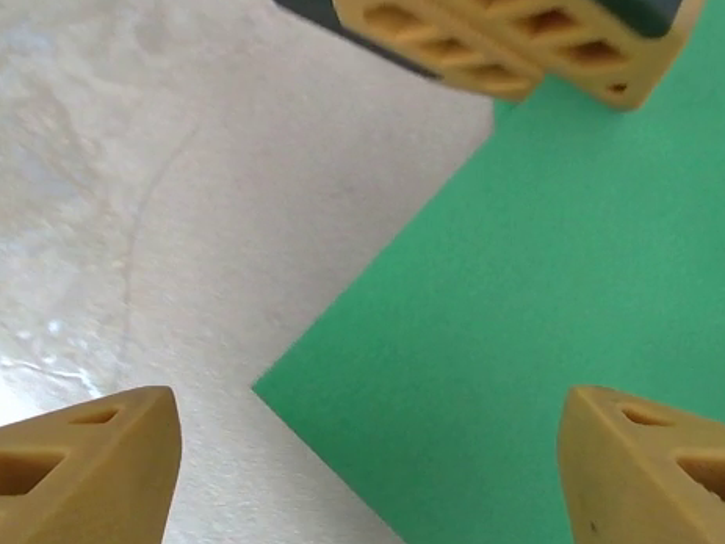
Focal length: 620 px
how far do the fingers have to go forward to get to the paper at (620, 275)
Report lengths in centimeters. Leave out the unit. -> 2.5
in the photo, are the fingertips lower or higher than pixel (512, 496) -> higher
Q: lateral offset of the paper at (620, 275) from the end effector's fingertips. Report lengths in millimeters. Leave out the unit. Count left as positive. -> -45
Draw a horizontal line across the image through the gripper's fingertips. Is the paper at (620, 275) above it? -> yes
